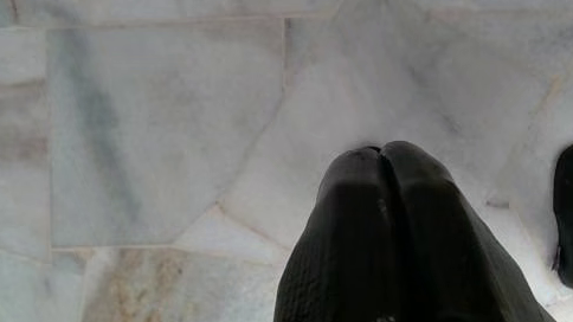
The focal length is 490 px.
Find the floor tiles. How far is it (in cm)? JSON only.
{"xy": [174, 83], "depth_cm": 69.3}
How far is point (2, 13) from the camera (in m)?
0.70
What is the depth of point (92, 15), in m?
0.70
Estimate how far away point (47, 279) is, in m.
0.69
